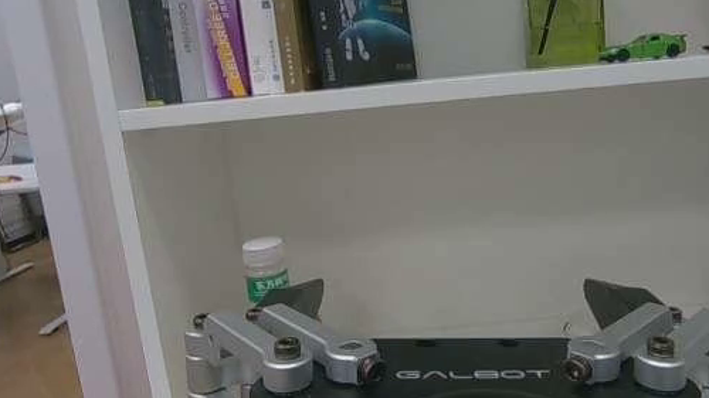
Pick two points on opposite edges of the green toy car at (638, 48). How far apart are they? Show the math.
True size: about 7.1 cm
Endpoints: (602, 52), (685, 43)
Size in the image = sqrt((685 - 602)^2 + (52 - 43)^2) = 83 px
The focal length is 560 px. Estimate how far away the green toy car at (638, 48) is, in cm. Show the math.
Distance from the camera = focal length * true size / size in the image = 560 * 7.1 / 83 = 47.9 cm
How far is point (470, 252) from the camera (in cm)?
75.0
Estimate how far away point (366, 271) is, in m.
0.754
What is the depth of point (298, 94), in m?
0.480
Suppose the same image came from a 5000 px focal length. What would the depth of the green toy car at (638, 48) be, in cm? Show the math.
Distance from the camera = focal length * true size / size in the image = 5000 * 7.1 / 83 = 427.7 cm
